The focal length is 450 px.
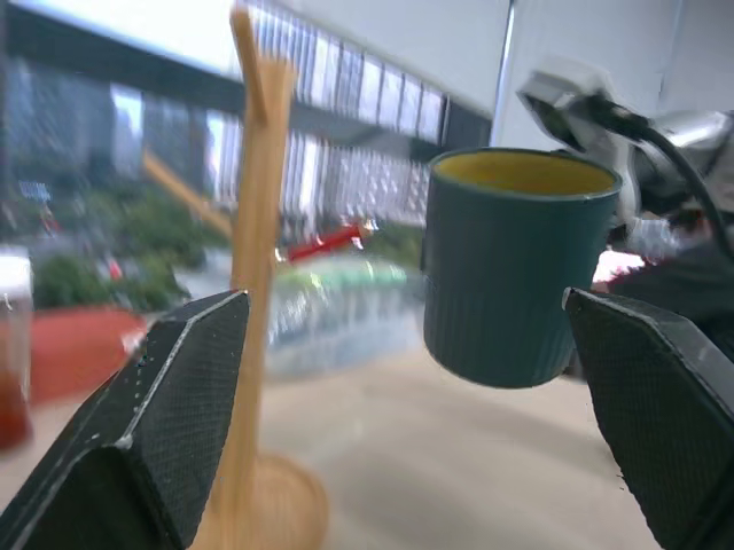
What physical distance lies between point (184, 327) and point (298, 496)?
28.6 cm

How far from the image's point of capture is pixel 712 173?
0.265 metres

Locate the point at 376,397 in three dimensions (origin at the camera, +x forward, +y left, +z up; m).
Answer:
(0.522, -0.009, -0.135)

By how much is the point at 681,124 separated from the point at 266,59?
0.247 metres

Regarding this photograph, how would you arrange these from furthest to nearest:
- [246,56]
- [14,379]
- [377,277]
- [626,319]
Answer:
[377,277]
[14,379]
[246,56]
[626,319]

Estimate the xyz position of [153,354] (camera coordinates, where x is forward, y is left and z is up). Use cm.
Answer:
(6.6, 3.1, -1.1)

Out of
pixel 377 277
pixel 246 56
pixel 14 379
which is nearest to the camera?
pixel 246 56

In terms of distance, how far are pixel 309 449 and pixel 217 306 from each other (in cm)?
33.8

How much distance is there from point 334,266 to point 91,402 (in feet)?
1.834

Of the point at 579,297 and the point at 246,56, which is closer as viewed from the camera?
the point at 579,297

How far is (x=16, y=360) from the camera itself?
1.011 ft

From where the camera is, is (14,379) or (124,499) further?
(14,379)

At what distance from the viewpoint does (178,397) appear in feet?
0.215

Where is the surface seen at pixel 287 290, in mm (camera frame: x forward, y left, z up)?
(541, 97, -13)

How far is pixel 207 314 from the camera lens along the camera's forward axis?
0.078 m

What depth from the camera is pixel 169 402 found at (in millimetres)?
63

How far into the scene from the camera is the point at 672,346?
6.8 cm

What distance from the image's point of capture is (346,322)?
23.42 inches

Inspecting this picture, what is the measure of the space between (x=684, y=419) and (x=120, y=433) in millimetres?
75

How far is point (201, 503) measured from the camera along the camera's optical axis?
7.1 cm

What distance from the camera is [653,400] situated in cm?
6.9

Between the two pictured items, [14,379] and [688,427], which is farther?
[14,379]

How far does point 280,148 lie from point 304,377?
1.161ft
